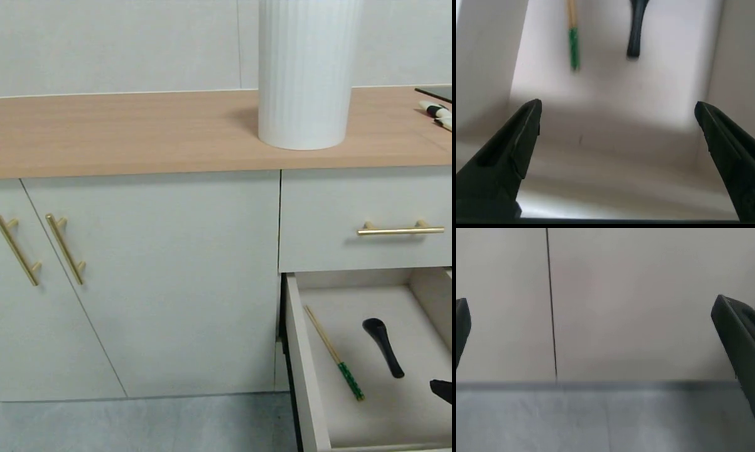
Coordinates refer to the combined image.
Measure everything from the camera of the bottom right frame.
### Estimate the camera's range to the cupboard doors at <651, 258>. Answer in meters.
0.549 m from the camera.

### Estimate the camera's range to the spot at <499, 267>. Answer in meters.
0.528 m from the camera.

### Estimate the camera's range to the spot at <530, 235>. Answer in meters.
0.491 m from the camera.

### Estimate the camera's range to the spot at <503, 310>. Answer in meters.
0.598 m from the camera.

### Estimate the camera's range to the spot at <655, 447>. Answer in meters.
0.818 m from the camera.

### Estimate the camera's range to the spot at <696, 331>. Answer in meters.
0.693 m from the camera.

